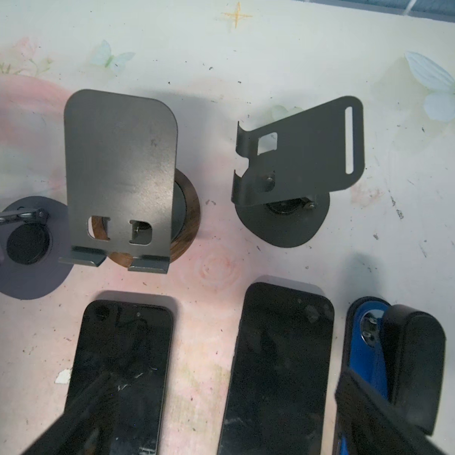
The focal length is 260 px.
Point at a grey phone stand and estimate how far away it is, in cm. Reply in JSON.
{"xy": [281, 198], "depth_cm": 16.9}
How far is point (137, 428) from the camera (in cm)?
18.6
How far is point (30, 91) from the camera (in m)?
0.26
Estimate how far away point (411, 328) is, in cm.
15.4
